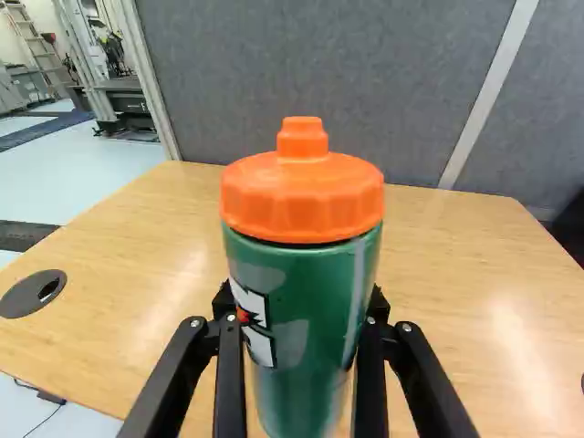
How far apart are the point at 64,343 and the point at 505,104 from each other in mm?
927

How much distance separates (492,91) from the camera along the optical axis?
0.481 metres

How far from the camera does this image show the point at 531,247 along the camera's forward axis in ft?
1.444

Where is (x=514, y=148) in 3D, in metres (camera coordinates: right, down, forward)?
(0.551, -0.204, 0.546)

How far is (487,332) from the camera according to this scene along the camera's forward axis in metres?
0.301

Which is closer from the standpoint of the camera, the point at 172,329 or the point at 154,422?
the point at 154,422

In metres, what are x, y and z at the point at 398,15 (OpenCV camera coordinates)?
(0.201, -0.434, 0.432)

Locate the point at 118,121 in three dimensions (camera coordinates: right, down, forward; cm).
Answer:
(-214.9, -125.2, 252.5)

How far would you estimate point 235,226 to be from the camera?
3.01 inches

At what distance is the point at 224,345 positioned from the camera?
0.108m

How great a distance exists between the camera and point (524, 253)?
427mm

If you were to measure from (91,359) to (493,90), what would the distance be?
0.870m

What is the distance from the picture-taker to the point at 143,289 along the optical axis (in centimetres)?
33.9

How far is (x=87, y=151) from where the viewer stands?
93.78 inches

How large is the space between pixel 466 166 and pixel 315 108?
44.6 cm

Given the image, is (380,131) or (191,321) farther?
(380,131)

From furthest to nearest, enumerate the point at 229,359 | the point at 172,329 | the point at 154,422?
the point at 172,329 > the point at 229,359 > the point at 154,422

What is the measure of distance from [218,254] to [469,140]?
665 millimetres

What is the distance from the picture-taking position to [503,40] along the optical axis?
1.389ft

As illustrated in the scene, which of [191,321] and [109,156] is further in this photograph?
[109,156]

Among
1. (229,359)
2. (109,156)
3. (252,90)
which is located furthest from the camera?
(109,156)

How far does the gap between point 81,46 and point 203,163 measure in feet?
9.498

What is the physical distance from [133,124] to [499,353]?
349.1 centimetres
